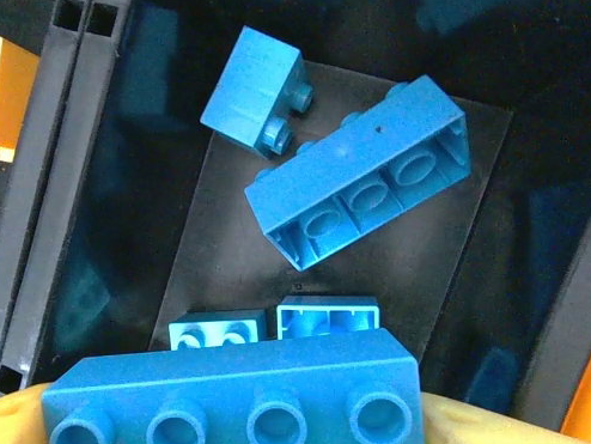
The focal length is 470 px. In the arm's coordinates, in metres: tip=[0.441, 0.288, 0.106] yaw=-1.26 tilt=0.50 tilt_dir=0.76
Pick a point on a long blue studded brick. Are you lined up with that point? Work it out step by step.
Long blue studded brick: at (267, 437)
Where the gripper would land: (238, 413)
Error right in the image ≈ 0.008 m
Error up in the image ≈ 0.004 m
Image right, in the arm's axes = (cos(yaw), sin(yaw)) = (cos(-1.26), sin(-1.26)) = (0.306, -0.952)
Image up, in the arm's axes = (-sin(yaw), cos(yaw)) = (0.952, 0.306)
Move = error right × image right + error up × image up = 0.008 × (0.306, -0.952) + 0.004 × (0.952, 0.306) = (0.006, -0.006) m
Goal = tip + move = (0.441, 0.288) + (0.006, -0.006) = (0.447, 0.282) m
Length of the move = √(0.006² + (-0.006)²) = 0.008 m
Lined up (within 0.02 m)? 0.008 < 0.02, so yes
